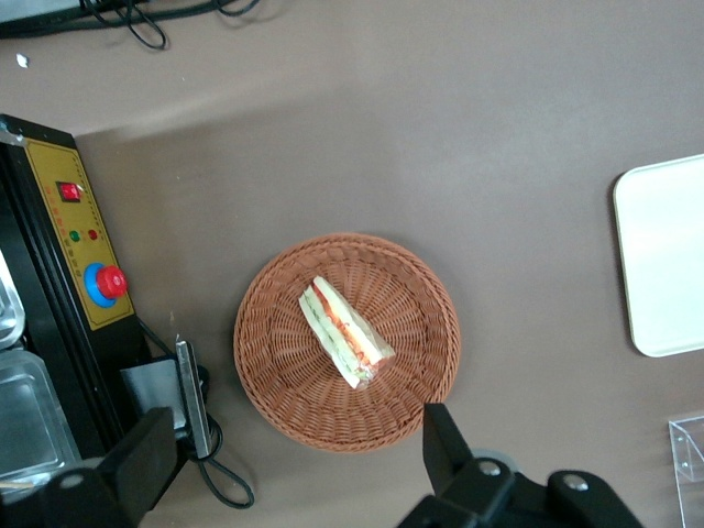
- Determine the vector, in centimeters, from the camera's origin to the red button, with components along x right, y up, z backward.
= [-30.2, -1.7, -52.8]
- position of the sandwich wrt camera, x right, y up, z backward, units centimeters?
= [-1.5, -7.2, -50.5]
